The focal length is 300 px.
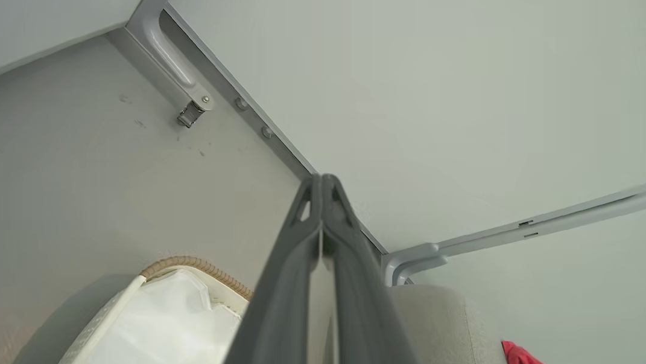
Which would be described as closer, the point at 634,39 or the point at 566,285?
the point at 634,39

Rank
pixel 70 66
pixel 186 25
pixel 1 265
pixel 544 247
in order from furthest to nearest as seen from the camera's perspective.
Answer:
pixel 544 247
pixel 186 25
pixel 70 66
pixel 1 265

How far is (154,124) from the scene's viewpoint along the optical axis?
1.790 ft

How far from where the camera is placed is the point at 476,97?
0.592 m

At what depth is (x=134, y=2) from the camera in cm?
43.3

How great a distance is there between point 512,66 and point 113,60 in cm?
74.7

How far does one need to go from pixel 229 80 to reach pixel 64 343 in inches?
21.74

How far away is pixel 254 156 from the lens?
0.741 m

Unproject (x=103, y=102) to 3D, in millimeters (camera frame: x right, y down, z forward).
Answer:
(-379, -136, 479)

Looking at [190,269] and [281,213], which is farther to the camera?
[281,213]

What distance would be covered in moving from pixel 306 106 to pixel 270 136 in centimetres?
18.1

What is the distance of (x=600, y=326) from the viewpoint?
101.2 centimetres

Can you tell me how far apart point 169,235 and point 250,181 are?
239 millimetres

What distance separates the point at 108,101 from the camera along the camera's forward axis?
0.487 meters

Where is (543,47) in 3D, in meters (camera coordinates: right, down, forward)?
(0.389, -0.236, 0.507)

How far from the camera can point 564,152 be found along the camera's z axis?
0.636 meters

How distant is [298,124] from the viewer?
70.9 centimetres

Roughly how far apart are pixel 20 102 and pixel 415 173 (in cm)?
76.4

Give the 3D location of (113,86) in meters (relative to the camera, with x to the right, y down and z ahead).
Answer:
(-0.380, -0.175, 0.504)

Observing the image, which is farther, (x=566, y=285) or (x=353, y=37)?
(x=566, y=285)

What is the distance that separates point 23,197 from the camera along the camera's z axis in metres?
0.356

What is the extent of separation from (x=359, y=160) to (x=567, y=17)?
0.473 meters

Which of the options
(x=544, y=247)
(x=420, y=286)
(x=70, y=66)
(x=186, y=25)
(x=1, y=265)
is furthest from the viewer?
(x=544, y=247)
